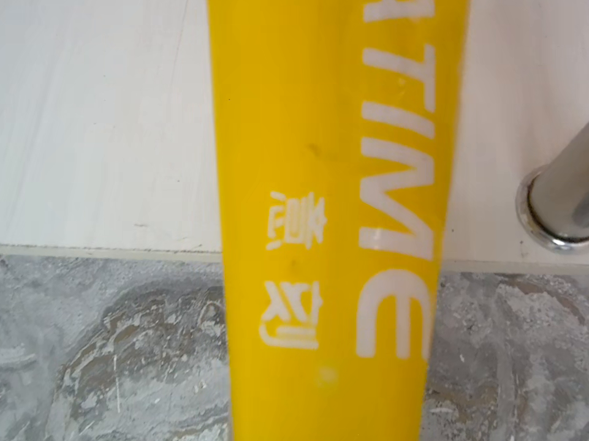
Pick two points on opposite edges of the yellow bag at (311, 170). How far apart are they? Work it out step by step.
Actual size: about 4.4 cm
Edges: (218, 170), (451, 170)
Apparent size = 451 - 218 = 233 px
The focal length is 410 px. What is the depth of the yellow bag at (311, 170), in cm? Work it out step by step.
Depth = focal length * actual size / apparent size = 410 * 4.4 / 233 = 7.7 cm
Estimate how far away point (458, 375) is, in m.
0.20
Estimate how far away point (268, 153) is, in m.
0.07
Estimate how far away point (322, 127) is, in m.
0.07
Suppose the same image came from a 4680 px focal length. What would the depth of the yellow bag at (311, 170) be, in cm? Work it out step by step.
Depth = focal length * actual size / apparent size = 4680 * 4.4 / 233 = 88.4 cm
